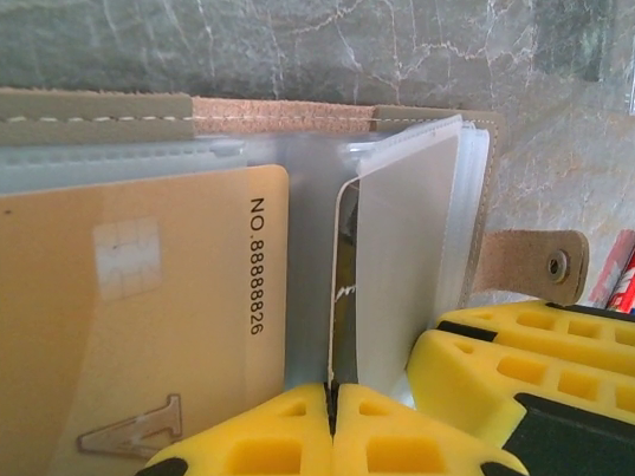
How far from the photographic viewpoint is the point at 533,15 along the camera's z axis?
14.4cm

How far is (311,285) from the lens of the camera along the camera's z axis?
0.09 metres

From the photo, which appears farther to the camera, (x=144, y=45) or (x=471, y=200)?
(x=471, y=200)

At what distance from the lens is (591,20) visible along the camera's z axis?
178mm

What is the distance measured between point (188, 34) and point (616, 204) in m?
0.31

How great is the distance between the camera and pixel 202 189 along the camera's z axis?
0.217 ft

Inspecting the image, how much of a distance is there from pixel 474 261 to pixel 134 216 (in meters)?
0.12

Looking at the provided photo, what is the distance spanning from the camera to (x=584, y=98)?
19.7cm

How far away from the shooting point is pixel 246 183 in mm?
70

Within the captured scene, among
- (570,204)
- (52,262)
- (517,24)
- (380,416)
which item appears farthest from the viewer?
(570,204)

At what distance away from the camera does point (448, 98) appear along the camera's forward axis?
0.402 ft

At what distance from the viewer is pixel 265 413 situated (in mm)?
77

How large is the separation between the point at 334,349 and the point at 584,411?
52mm

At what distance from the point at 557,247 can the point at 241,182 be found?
4.25 inches

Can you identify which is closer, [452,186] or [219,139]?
[219,139]

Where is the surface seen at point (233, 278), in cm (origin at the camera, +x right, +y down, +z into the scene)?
(-1.3, 0.6, 7.3)

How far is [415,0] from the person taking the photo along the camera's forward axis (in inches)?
4.03

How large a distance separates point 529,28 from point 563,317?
0.293 feet

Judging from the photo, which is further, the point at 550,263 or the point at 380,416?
the point at 550,263

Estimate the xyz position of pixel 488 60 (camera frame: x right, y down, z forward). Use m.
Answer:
(0.049, -0.051, 0.131)

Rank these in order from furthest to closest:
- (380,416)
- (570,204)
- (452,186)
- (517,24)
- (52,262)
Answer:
(570,204) > (517,24) > (452,186) > (380,416) > (52,262)

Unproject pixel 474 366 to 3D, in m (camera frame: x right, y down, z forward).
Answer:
(0.037, 0.030, 0.108)

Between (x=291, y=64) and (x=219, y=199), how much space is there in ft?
0.10
